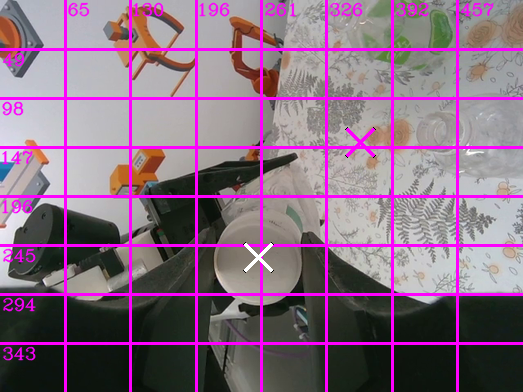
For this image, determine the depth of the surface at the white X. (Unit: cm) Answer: 14.0
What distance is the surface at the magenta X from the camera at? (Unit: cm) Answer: 50.3
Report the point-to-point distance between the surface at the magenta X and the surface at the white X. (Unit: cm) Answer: 41.0
